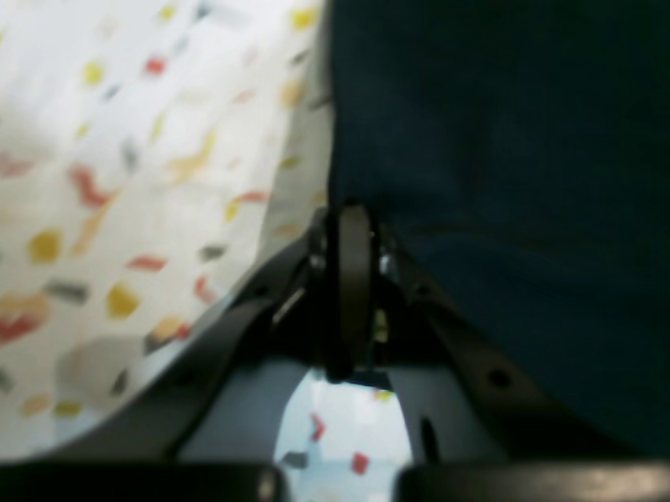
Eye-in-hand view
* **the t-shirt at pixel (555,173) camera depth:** 6.2 inches.
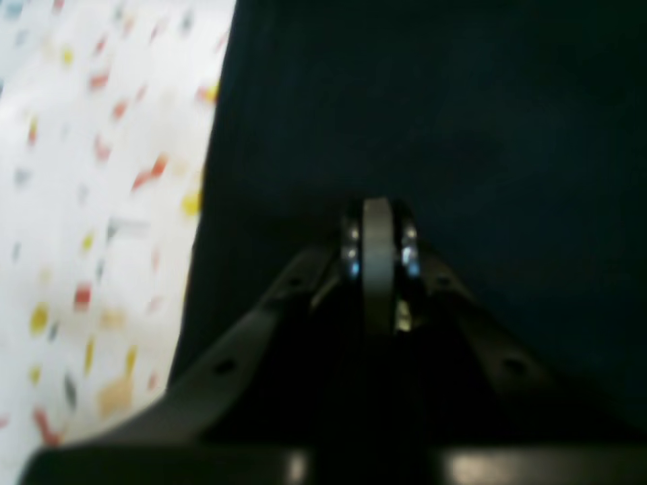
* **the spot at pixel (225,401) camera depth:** 2.3 inches.
